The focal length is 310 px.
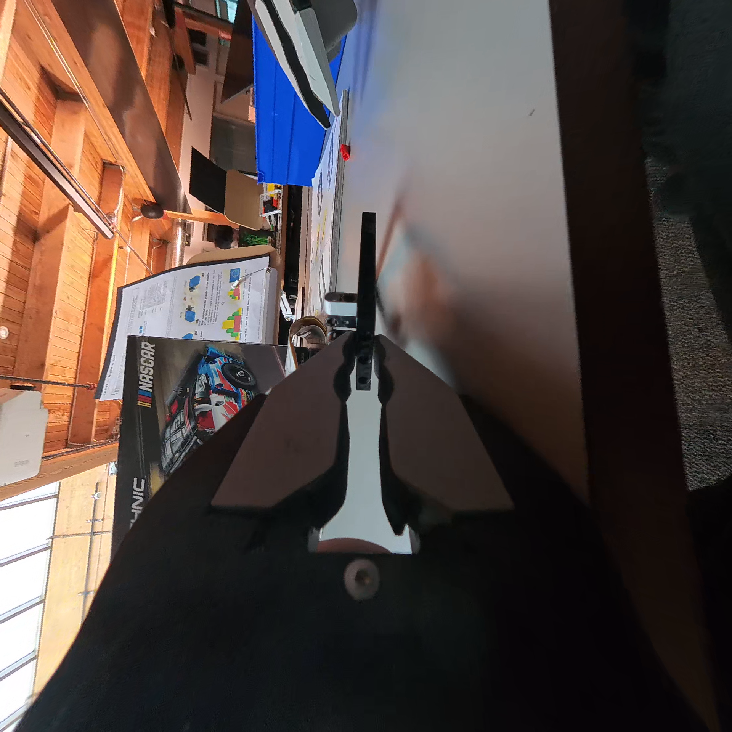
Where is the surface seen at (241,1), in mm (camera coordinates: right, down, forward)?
(-348, -1015, 856)

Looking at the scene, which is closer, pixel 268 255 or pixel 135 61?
pixel 268 255

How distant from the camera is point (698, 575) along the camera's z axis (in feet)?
0.208

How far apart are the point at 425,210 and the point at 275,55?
27.2 centimetres

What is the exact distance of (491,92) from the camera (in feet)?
0.348

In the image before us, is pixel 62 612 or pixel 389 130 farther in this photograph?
pixel 62 612

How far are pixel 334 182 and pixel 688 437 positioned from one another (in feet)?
2.468

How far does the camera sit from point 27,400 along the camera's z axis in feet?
8.200

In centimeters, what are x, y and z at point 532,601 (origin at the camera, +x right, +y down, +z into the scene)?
(2.6, 3.6, 4.8)

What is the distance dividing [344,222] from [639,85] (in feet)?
0.872

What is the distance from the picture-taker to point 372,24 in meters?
0.251

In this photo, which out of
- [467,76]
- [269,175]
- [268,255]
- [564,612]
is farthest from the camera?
[268,255]

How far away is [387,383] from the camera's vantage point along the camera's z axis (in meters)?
0.103

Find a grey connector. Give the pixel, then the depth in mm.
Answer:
(341,309), 146 mm

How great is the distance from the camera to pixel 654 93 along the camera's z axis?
0.254 feet

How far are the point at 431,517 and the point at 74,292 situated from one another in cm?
614.8

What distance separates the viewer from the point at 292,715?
3.8cm

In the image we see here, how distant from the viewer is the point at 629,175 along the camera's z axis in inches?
3.11
